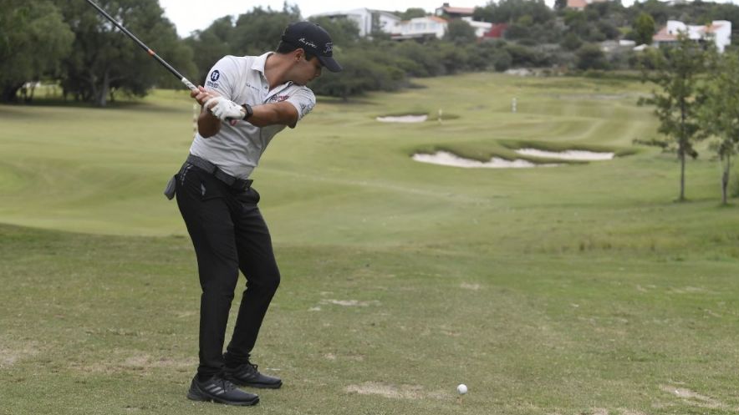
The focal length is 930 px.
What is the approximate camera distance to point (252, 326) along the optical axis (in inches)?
270

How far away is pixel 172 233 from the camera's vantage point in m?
25.5

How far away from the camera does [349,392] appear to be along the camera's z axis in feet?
22.1

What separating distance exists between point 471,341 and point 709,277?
8.41m

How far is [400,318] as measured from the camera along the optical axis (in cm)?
1067

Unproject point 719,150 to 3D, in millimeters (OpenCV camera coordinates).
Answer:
(13021, -2116, 34406)

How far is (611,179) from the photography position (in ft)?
141

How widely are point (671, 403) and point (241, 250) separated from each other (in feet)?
11.3

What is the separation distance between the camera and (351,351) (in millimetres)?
8363

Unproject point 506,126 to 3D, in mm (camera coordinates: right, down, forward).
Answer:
(9390, -5571, 63571)

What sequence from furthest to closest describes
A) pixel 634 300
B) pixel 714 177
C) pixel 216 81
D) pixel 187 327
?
pixel 714 177, pixel 634 300, pixel 187 327, pixel 216 81

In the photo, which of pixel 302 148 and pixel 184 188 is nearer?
pixel 184 188

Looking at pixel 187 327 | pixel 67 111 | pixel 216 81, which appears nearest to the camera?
pixel 216 81

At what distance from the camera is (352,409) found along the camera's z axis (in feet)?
20.2

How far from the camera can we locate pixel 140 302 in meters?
10.5

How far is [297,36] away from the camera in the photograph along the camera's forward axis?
6242mm

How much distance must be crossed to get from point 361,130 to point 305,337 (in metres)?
53.2

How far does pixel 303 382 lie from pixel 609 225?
820 inches

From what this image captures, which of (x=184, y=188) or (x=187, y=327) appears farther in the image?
(x=187, y=327)

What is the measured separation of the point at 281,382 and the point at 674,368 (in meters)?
3.85

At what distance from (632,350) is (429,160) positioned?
3893cm

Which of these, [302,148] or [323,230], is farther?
[302,148]

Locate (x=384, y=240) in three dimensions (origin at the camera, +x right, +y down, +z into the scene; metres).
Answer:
(0.39, 0.90, 24.86)
